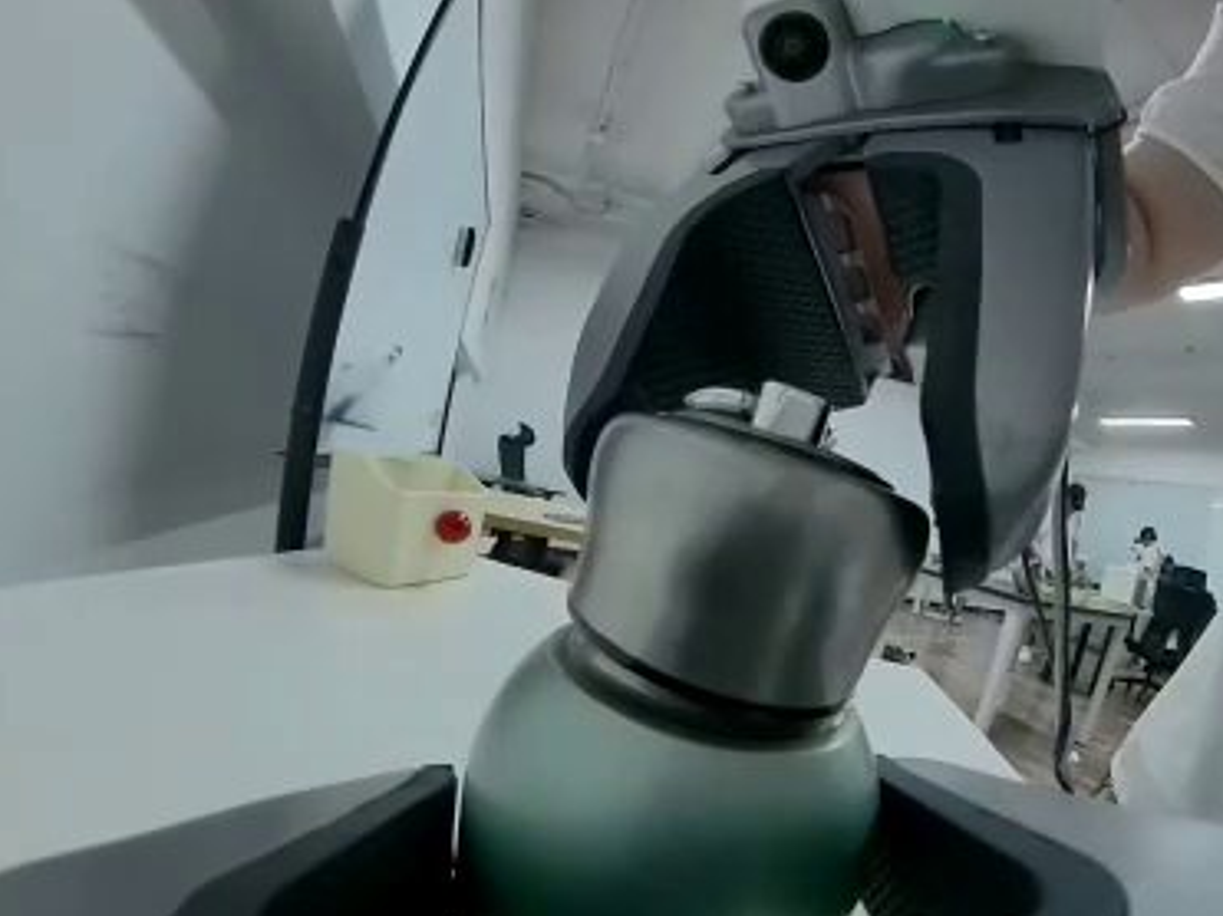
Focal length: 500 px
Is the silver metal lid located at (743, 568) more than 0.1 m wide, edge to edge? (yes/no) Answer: No
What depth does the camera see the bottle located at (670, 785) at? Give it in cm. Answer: About 7 cm
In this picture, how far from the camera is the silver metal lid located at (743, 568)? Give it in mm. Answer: About 69 mm
